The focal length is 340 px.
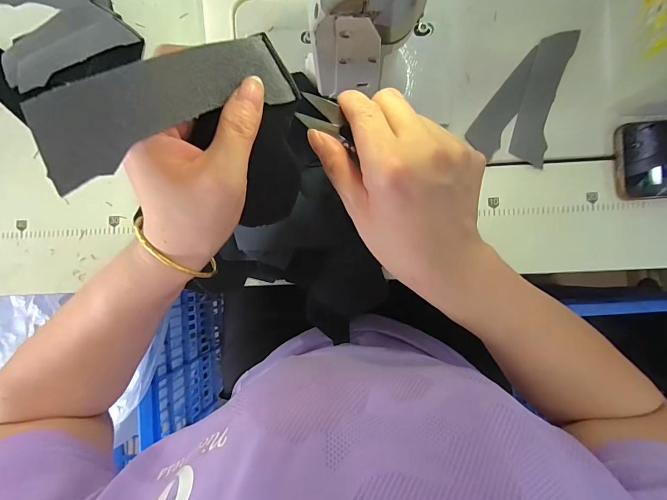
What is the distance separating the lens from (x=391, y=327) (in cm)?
41.8

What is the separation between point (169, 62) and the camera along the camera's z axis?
0.532 ft

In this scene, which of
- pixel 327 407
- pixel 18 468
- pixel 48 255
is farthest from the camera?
pixel 48 255

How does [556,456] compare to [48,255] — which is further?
[48,255]

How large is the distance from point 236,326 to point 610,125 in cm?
51.9

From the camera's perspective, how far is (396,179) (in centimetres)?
17.5

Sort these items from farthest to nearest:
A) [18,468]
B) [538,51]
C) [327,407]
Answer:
[538,51], [18,468], [327,407]

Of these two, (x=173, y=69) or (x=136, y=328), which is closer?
(x=173, y=69)

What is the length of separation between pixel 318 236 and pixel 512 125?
22.9 centimetres

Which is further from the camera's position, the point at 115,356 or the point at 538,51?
the point at 538,51

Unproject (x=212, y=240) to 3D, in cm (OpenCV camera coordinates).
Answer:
(-7.1, -0.6, 20.2)

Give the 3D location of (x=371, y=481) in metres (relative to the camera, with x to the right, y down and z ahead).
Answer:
(0.018, 0.111, 0.161)

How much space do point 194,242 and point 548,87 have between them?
1.198 ft

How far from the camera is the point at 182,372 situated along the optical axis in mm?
652

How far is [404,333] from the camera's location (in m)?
0.410

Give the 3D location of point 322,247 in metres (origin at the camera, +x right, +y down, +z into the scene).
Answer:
(-0.010, -0.002, 0.325)

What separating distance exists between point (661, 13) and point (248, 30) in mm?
367

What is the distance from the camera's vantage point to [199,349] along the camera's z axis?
0.720 m

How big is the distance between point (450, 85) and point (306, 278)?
0.246m

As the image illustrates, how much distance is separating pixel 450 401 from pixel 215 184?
179 mm

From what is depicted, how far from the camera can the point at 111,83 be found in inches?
5.97

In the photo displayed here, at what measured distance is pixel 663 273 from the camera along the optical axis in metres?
0.974

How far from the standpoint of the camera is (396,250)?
19.7 centimetres
